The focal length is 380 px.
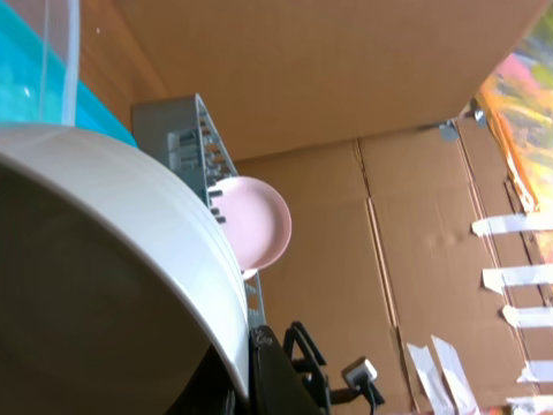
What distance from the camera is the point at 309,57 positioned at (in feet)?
2.548

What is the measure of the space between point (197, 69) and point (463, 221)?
2.806ft

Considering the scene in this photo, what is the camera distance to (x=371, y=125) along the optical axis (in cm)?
112.2

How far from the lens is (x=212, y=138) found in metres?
0.704

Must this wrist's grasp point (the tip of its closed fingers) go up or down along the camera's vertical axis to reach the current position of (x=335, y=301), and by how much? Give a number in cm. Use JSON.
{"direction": "down", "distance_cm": 23.6}

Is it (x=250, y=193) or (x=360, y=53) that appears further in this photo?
(x=360, y=53)

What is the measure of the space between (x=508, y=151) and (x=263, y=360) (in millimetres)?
1305

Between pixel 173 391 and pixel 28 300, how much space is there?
2.08 inches

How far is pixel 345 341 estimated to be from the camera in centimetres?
106.2

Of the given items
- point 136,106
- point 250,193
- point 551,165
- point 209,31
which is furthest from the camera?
point 551,165

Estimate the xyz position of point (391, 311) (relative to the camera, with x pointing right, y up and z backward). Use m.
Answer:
(0.318, -0.292, -1.073)

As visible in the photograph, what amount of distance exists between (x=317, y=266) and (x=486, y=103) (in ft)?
2.403

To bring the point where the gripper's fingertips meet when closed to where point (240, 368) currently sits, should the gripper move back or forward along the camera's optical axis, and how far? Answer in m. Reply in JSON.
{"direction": "back", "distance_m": 0.027}

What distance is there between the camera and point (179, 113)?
55.1cm

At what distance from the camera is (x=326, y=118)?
3.392 feet

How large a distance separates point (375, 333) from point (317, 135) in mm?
587

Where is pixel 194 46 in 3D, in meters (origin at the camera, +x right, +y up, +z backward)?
(-0.153, 0.298, -0.683)

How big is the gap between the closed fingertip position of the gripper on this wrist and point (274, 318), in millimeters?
1042

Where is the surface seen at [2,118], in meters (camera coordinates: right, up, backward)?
(-0.213, 0.070, -0.273)

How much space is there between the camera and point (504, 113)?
1195 mm

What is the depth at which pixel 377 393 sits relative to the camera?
0.516 metres

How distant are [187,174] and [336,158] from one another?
768 mm

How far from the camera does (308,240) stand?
1.151 m

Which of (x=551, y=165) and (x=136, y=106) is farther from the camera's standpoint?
(x=551, y=165)

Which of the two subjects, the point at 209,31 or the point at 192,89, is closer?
the point at 209,31

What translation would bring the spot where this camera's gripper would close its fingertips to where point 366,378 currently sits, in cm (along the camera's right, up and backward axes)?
(12.8, -19.4, -41.2)

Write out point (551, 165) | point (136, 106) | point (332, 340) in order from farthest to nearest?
point (551, 165) → point (332, 340) → point (136, 106)
